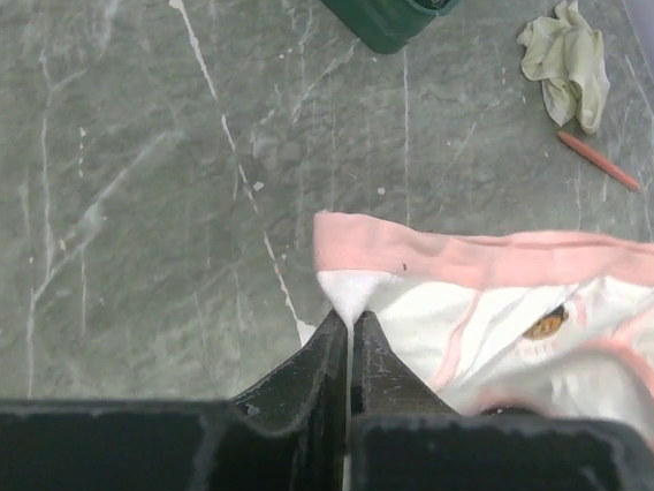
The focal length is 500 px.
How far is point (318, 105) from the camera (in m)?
0.439
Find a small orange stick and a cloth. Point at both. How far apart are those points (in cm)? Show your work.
Small orange stick: pixel (578, 146), depth ≈ 57.6 cm
Cloth: pixel (561, 40), depth ≈ 55.6 cm
Offset in the image plane ≈ 11.8 cm
Depth offset = 57.6 - 55.6 = 2.0 cm
Distance = sqrt(offset in the image plane^2 + depth offset^2) = sqrt(11.8^2 + 2.0^2) = 12.0 cm
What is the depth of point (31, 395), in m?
0.311
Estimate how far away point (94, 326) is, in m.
0.333
